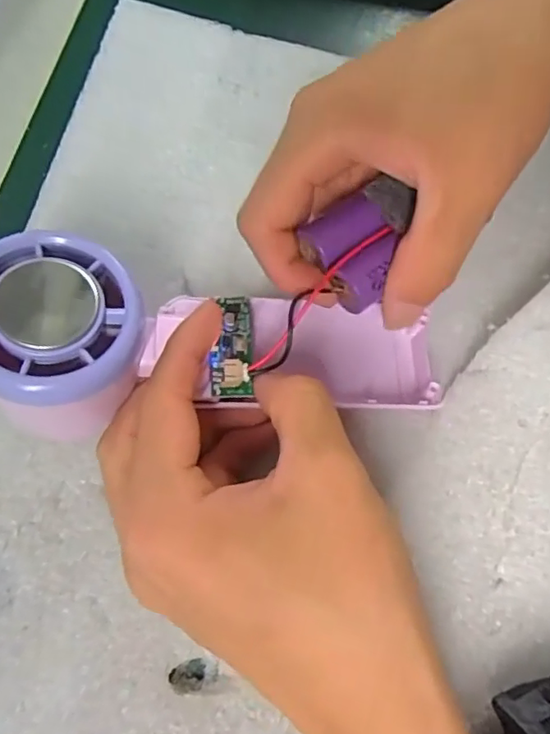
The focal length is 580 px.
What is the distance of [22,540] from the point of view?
0.689ft

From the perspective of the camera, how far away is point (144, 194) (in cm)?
24.6

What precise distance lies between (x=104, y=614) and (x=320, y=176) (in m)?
0.17

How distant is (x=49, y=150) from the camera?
0.858 ft

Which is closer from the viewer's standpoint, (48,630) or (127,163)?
(48,630)

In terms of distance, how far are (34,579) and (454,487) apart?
158mm

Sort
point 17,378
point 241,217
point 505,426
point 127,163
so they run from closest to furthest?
point 17,378 < point 241,217 < point 505,426 < point 127,163

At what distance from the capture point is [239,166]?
254 millimetres

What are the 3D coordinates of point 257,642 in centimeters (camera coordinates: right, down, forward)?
(-0.5, 7.2, 15.0)

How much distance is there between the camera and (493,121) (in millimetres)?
170

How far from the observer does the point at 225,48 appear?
0.26 meters

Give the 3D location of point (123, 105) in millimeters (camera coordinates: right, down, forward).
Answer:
(-67, -116, 256)

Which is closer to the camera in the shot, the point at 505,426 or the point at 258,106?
the point at 505,426

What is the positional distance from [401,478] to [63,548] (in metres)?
0.13

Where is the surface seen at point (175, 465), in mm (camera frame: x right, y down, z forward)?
(-28, 27, 159)

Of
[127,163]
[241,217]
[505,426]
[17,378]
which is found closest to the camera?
[17,378]

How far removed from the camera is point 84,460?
0.22 meters

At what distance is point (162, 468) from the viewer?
6.25 inches

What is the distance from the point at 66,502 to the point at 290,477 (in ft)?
0.33

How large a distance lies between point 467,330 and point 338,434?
9.7 cm

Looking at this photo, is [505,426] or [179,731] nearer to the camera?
[179,731]

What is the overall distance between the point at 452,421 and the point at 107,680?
0.515ft

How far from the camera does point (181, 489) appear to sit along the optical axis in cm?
15.6
